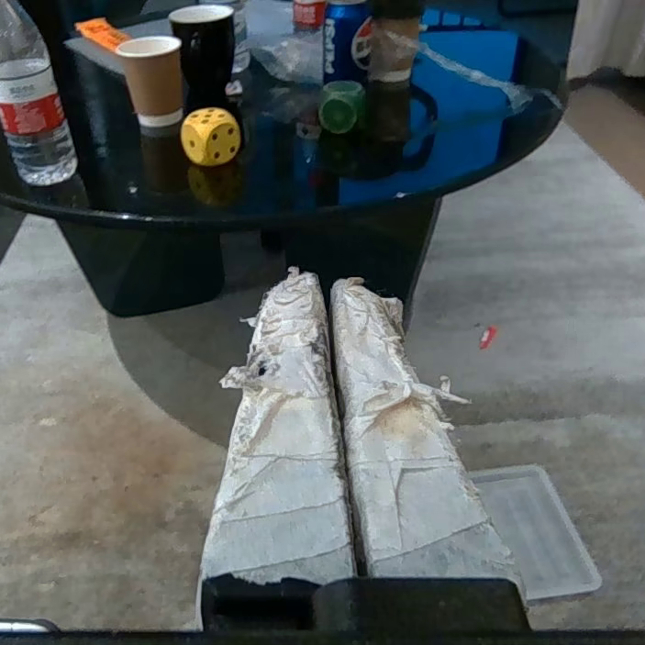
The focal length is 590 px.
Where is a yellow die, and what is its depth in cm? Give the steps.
Position in the image: (212, 140)
Endpoints: (181, 136), (239, 136)
Apparent span = 239 - 181 = 58 px
True span: about 6.6 cm
Distance from the camera = focal length * true span / apparent span = 590 * 6.6 / 58 = 67.1 cm
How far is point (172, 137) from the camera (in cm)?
75.0
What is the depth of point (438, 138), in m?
0.71
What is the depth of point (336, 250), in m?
0.99
